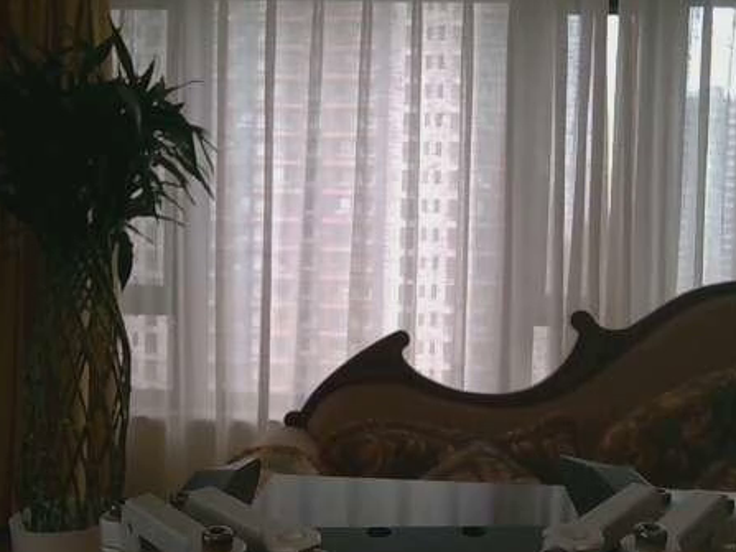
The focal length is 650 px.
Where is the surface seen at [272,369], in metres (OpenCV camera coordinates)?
(-0.376, 0.371, 2.538)

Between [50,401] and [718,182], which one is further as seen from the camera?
[718,182]

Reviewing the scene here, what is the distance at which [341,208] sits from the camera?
2542mm

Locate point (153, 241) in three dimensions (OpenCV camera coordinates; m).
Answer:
(-0.848, -0.134, 2.591)

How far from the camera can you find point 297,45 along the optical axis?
8.408 feet

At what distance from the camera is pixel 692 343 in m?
1.852

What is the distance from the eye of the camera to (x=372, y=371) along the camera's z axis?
6.373ft

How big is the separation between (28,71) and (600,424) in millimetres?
1789

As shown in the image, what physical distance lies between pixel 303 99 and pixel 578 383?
1.478 m

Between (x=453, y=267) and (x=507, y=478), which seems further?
(x=453, y=267)

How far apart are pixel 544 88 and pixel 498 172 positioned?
36.6 cm

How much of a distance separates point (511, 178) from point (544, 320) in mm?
562

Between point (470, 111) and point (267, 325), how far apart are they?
113.9 cm

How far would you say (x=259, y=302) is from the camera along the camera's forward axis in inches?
100.24

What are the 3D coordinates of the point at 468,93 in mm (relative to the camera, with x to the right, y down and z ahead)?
(385, -698, 2531)

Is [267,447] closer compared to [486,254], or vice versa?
[267,447]

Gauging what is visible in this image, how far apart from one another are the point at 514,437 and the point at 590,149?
1300mm

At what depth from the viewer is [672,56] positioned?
8.310ft

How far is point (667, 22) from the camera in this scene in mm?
2537

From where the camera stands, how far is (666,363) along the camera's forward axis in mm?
1847

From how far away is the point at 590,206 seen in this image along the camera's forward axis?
2514mm
